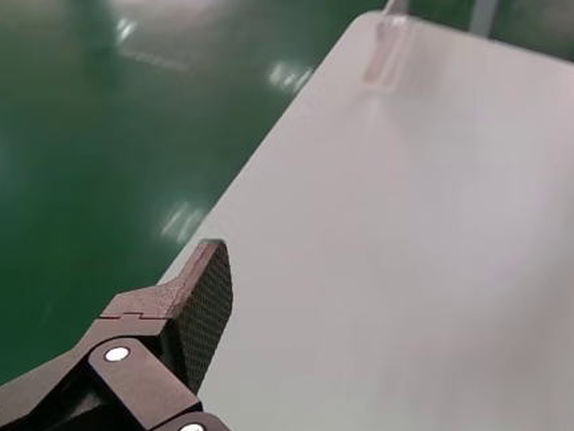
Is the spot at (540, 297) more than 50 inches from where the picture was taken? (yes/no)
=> No.
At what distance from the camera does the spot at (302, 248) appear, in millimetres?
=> Its depth is about 633 millimetres.
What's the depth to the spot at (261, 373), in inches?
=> It's 21.5 inches away.
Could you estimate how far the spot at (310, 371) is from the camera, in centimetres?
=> 54.7 centimetres, roughly.
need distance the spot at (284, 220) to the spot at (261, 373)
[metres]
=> Best guess: 0.180 metres.
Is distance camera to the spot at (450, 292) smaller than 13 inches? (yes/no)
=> No.
